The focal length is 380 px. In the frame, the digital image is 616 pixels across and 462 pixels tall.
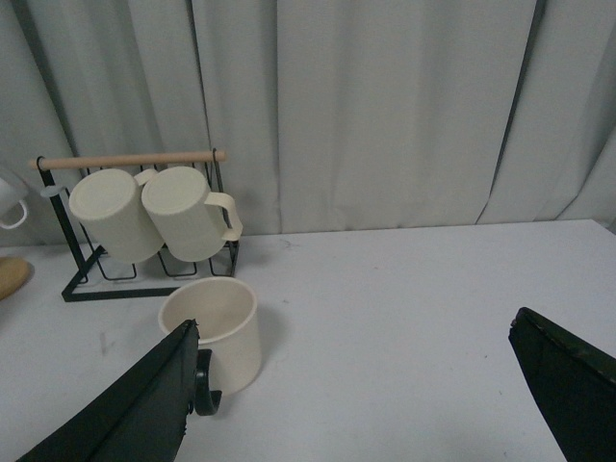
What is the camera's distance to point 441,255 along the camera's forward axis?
0.597 m

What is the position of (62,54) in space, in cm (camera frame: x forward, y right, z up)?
(47.2, -30.7, 22.6)

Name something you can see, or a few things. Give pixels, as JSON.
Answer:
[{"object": "cup", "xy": [214, 332]}]

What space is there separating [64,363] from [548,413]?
482 mm

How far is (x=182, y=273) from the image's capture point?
547 mm

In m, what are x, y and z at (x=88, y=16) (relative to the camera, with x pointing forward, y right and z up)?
(0.437, -0.254, 0.252)

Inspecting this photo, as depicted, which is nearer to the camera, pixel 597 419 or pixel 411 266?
pixel 597 419

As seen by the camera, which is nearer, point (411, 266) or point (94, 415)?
point (94, 415)

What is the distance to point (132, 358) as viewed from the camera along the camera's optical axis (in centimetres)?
42.9

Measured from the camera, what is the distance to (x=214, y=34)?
45.0 cm

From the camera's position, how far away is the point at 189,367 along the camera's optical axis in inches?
3.65

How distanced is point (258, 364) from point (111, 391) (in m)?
0.349

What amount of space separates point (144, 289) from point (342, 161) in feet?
1.093

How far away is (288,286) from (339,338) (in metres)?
0.119

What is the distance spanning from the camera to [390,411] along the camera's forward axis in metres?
0.365

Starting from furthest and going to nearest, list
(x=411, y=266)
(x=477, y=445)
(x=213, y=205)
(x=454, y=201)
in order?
(x=454, y=201)
(x=411, y=266)
(x=213, y=205)
(x=477, y=445)

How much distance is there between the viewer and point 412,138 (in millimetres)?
555

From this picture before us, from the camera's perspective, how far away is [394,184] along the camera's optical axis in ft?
1.985
